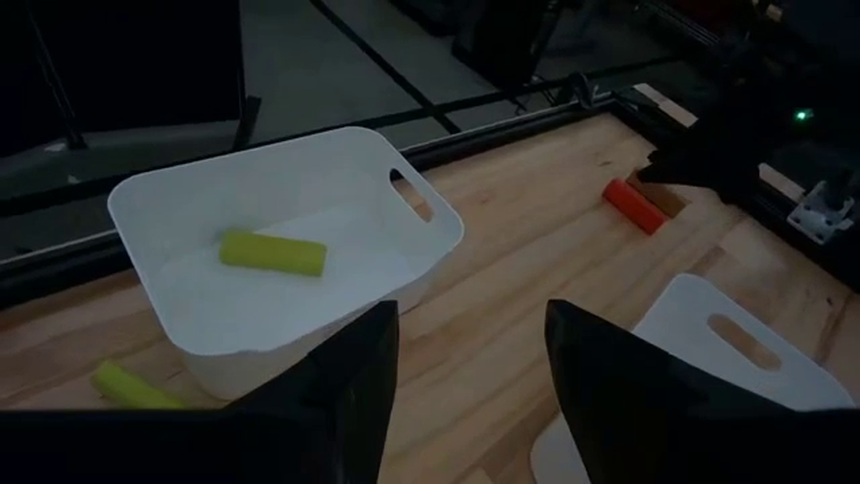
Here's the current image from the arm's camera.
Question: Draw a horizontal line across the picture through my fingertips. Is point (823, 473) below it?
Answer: yes

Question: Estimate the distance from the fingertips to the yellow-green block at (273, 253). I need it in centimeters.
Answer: 26.8

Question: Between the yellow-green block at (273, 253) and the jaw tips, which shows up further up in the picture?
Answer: the yellow-green block at (273, 253)

